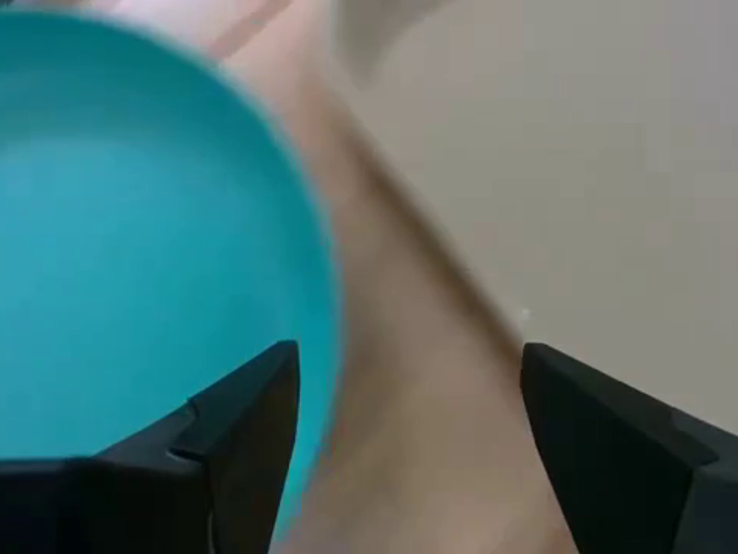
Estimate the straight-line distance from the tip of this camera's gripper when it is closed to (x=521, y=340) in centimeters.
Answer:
11.3

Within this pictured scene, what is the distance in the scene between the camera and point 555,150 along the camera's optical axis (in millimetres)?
222

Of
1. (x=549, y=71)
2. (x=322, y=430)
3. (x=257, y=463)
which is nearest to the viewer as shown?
(x=257, y=463)

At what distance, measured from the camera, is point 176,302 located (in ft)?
0.697

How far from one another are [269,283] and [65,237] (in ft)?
0.301

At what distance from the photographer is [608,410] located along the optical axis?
74 mm

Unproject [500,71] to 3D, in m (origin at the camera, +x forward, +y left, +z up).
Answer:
(0.231, -0.061, 0.096)

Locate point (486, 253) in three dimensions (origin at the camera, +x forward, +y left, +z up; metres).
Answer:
(0.217, -0.051, 0.010)

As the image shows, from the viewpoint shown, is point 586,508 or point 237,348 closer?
point 586,508

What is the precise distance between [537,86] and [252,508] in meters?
0.218

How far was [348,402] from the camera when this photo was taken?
20.7cm

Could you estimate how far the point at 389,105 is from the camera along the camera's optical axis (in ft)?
0.762

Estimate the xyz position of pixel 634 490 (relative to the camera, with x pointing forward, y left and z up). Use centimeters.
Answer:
(6.8, -3.7, -3.0)

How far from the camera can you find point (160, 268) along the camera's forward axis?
215 mm

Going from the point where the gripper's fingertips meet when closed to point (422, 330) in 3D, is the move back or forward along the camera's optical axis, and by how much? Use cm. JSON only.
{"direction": "forward", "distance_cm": 10.4}

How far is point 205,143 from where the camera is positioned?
0.219m

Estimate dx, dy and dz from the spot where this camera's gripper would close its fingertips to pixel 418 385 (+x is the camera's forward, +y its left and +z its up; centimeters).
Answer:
(9.9, -0.9, -2.6)

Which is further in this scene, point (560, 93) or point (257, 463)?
point (560, 93)

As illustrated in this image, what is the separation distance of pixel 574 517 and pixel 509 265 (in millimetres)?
141

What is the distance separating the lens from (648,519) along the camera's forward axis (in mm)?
65

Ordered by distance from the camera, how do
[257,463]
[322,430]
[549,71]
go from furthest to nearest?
1. [549,71]
2. [322,430]
3. [257,463]

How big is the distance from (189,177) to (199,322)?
0.064 meters

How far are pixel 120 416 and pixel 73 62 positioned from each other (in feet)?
0.498

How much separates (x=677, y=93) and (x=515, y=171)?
87 mm

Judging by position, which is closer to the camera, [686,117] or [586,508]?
[586,508]

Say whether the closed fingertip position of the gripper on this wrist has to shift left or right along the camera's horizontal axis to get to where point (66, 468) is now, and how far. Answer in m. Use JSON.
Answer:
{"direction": "left", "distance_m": 0.035}

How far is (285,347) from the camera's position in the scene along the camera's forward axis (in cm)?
10.1
